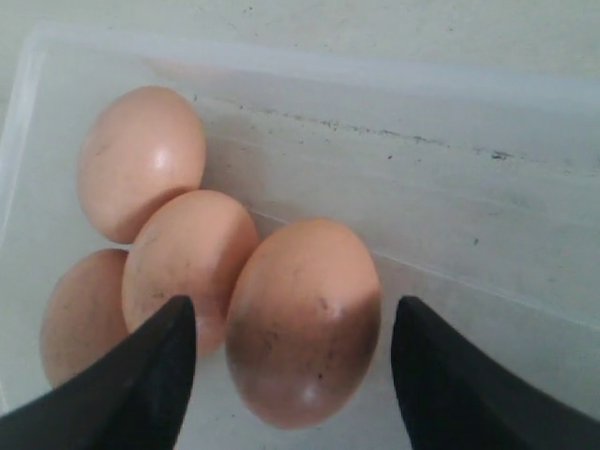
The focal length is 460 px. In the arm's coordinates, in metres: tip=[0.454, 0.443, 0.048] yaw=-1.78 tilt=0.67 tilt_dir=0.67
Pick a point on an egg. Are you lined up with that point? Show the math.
Egg: pixel (305, 320)
Going straight down, the gripper lands at: (295, 328)
Gap right in the picture ≈ 0.005 m
Gap up in the picture ≈ 0.004 m
Picture right, in the arm's axes = (cos(yaw), sin(yaw)) = (cos(-1.78), sin(-1.78)) = (-0.208, -0.978)
Picture up, in the arm's axes = (-sin(yaw), cos(yaw)) = (0.978, -0.208)
Move = gap right × picture right + gap up × picture up = 0.005 × (-0.208, -0.978) + 0.004 × (0.978, -0.208) = (0.003, -0.006) m
Target = tip + move = (0.454, 0.443) + (0.003, -0.006) = (0.457, 0.437) m
Length of the move = √(0.003² + (-0.006)²) = 0.007 m
Lined up (within 0.02 m)? 0.007 < 0.02, so yes
